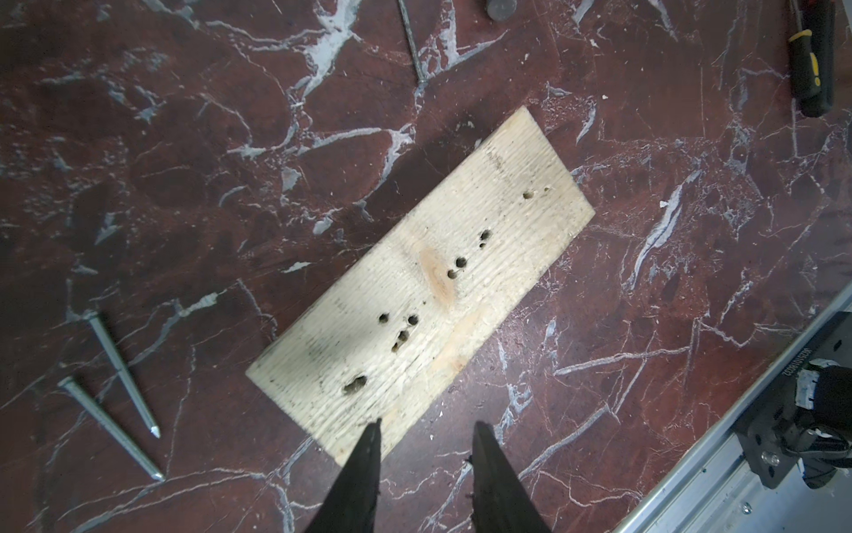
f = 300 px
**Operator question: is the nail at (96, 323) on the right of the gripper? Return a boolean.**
false

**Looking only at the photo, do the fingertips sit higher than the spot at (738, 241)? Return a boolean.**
false

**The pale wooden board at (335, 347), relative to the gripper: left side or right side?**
left

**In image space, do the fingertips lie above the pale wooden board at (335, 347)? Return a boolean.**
false

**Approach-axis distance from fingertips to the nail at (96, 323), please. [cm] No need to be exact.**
6 cm

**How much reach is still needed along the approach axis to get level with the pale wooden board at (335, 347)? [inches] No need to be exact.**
2 in

